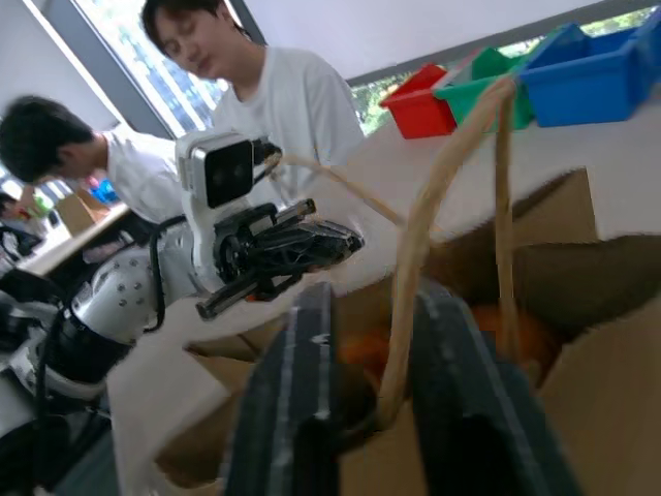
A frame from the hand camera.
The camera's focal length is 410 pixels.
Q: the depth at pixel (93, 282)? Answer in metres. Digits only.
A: 0.312
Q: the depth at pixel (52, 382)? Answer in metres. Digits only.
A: 0.306
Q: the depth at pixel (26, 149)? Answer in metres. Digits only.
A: 0.929
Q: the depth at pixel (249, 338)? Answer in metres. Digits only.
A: 0.270
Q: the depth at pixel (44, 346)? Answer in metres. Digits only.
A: 0.304
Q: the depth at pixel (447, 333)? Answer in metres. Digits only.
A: 0.071
